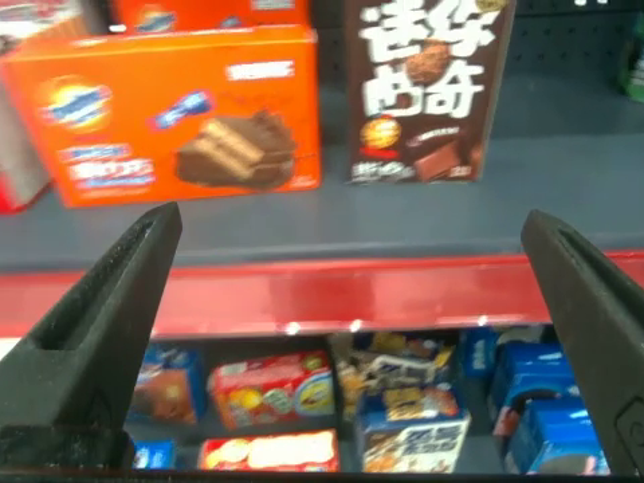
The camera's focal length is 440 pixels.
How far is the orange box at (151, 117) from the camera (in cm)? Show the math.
Physical size ≈ 17.0 cm
Edge pixels: (28, 125), (317, 108)
Size in pixels = sqrt((317 - 28)^2 + (125 - 108)^2) = 289 px
Distance = focal length * physical size / size in pixels = 440 * 17.0 / 289 = 25.9 cm
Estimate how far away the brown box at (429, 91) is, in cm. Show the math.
Physical size ≈ 8.5 cm
Edge pixels: (349, 91), (497, 91)
Size in pixels = 497 - 349 = 148 px
Distance = focal length * physical size / size in pixels = 440 * 8.5 / 148 = 25.3 cm
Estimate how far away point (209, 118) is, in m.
0.26
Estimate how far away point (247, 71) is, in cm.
23.8
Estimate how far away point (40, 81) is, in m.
0.24
